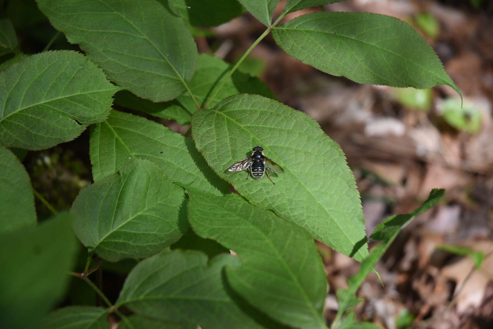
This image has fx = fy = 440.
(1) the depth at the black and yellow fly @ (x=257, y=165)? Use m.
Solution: About 0.159 m.
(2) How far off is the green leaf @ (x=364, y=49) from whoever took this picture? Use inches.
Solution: 6.5 in from the camera.
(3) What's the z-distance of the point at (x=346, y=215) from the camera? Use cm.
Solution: The point at (x=346, y=215) sits about 14.8 cm away.
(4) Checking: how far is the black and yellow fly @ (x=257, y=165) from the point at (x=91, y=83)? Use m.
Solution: approx 0.065 m
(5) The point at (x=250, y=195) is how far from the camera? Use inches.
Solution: Close to 5.9 in.
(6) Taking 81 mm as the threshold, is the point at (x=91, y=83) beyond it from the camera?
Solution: yes
